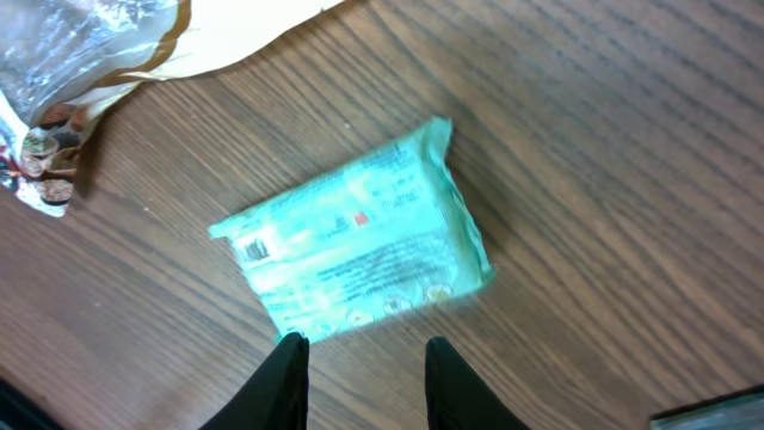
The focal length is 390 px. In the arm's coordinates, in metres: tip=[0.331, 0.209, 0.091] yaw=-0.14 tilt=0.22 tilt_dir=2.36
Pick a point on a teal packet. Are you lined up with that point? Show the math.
Teal packet: at (359, 249)
Where the gripper would land: (406, 258)
Error right in the picture ≈ -0.019 m
Error up in the picture ≈ 0.002 m
Picture right, in the arm's axes = (cos(yaw), sin(yaw)) = (cos(-0.14), sin(-0.14)) = (0.990, -0.140)
Picture up, in the arm's axes = (-sin(yaw), cos(yaw)) = (0.140, 0.990)
Move = error right * picture right + error up * picture up = -0.019 * (0.990, -0.140) + 0.002 * (0.140, 0.990) = (-0.019, 0.005) m
New position = tip + move = (0.331, 0.209) + (-0.019, 0.005) = (0.312, 0.214) m
Length of the move = sqrt((-0.019)^2 + 0.005^2) = 0.01965 m
Lined up (within 0.02 m)? 0.01965 < 0.02, so yes
